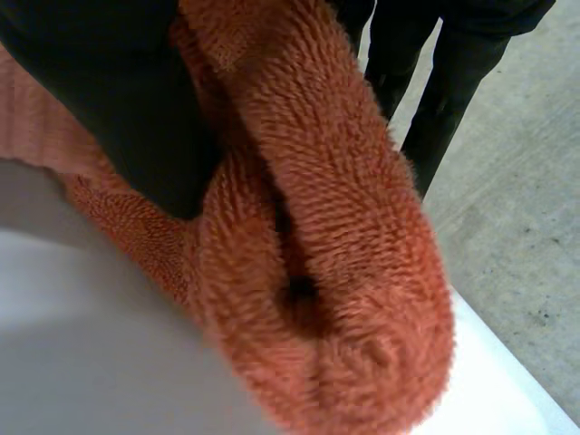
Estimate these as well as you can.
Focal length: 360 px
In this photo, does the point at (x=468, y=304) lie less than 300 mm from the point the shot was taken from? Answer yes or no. no
